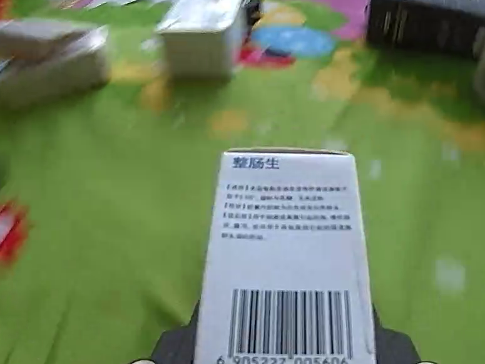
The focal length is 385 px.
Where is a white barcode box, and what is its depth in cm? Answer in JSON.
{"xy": [286, 272], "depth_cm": 8.7}
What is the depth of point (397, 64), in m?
0.219
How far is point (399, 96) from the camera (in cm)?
20.1
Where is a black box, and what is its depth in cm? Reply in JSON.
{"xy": [431, 18], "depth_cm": 20.4}
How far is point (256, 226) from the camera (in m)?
0.094
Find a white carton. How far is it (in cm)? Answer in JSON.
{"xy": [199, 44], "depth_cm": 18.9}
